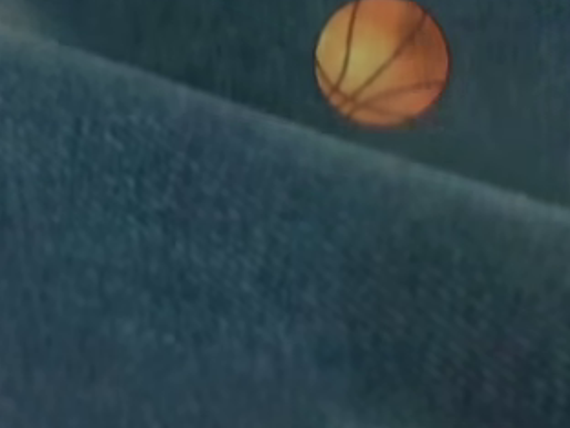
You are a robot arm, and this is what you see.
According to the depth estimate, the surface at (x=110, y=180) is 0.126 m from the camera.
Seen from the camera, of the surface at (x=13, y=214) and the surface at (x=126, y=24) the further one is the surface at (x=126, y=24).
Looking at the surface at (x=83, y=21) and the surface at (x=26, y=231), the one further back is the surface at (x=83, y=21).
